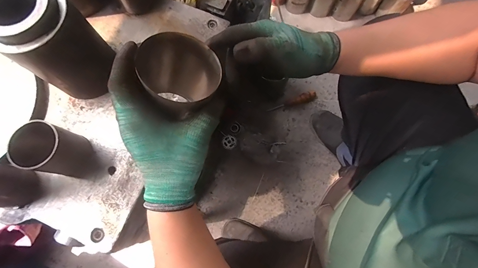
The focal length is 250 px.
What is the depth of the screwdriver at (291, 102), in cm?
90.3
